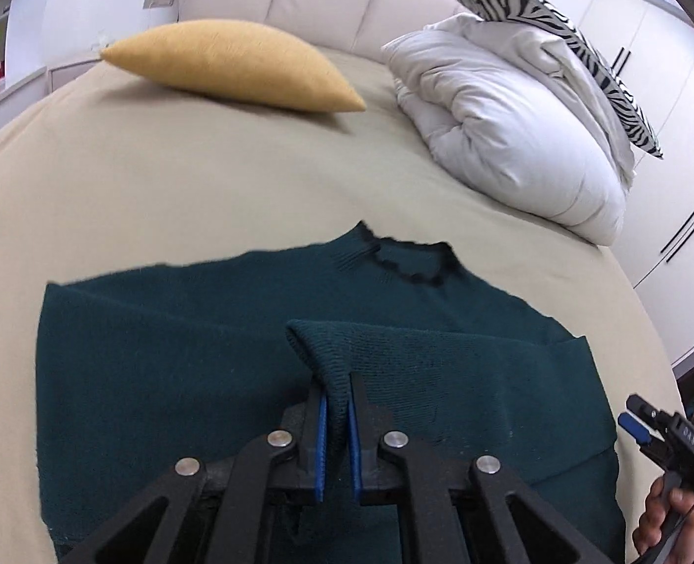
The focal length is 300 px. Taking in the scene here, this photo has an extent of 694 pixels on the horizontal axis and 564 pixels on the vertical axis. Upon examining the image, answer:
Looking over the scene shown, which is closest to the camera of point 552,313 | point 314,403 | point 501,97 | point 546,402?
point 314,403

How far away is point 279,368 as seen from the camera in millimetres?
156

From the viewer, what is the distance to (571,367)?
25.6cm

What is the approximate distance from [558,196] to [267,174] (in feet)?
1.582

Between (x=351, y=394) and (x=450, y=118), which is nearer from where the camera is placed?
(x=351, y=394)

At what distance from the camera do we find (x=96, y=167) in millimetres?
206

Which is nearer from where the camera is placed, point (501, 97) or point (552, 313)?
point (552, 313)

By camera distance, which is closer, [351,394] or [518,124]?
[351,394]

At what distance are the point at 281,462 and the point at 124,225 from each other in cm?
21.0

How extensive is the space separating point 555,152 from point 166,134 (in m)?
0.555

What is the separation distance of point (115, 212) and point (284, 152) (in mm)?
196

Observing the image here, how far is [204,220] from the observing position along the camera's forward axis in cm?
21.2

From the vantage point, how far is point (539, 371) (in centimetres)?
22.8

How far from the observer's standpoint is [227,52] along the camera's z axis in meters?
0.309

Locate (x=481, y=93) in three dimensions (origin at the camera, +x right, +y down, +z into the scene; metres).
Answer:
(0.215, -0.301, 0.378)

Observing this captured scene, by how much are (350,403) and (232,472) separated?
0.049m

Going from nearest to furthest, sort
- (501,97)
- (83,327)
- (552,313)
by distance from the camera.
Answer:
(83,327) → (552,313) → (501,97)

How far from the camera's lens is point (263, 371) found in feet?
0.498

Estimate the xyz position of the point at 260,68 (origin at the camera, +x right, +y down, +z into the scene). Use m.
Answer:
(-0.117, -0.303, 0.335)

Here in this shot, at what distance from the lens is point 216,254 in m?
0.196

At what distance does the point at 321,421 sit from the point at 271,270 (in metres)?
0.130

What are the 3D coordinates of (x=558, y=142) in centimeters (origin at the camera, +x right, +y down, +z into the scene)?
(34.6, -23.2, 36.6)

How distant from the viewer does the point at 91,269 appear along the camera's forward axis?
0.487 ft
